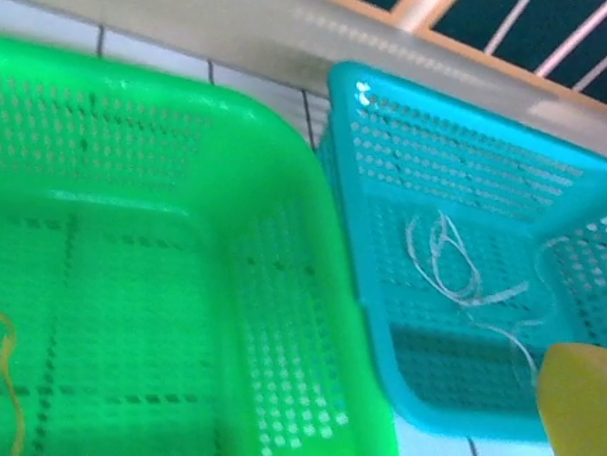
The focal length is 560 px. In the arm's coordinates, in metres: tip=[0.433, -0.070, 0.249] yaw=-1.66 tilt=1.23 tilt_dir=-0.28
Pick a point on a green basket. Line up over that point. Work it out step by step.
Green basket: at (133, 210)
Spot straight below the gripper: below the picture
Gap right in the picture ≈ 0.019 m
Gap up in the picture ≈ 0.187 m
Picture right, in the arm's axes = (cos(yaw), sin(yaw)) = (cos(-1.66), sin(-1.66)) = (-0.089, -0.996)
Picture up, in the arm's axes = (-sin(yaw), cos(yaw)) = (0.996, -0.089)
Move = gap right * picture right + gap up * picture up = 0.019 * (-0.089, -0.996) + 0.187 * (0.996, -0.089) = (0.185, -0.036) m
New position = tip + move = (0.433, -0.070) + (0.185, -0.036) = (0.618, -0.106) m
Distance to move = sqrt(0.185^2 + (-0.036)^2) = 0.188 m
Already lined up (within 0.02 m)? 0.188 >= 0.02, so no
